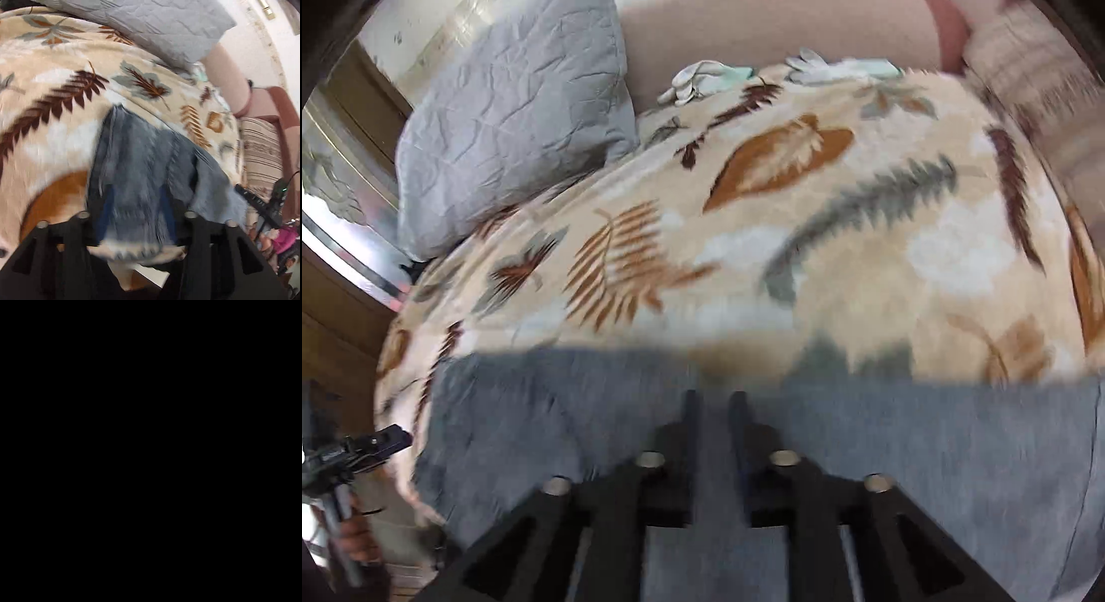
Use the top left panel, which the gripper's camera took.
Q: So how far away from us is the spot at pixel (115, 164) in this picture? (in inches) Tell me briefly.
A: Looks like 6.4 inches.
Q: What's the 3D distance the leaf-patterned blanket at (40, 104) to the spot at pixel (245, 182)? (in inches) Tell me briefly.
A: Close to 31.5 inches.
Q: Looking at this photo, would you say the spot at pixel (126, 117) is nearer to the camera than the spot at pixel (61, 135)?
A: no
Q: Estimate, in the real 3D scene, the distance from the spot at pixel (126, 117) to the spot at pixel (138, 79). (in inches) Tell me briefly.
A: 6.0 inches
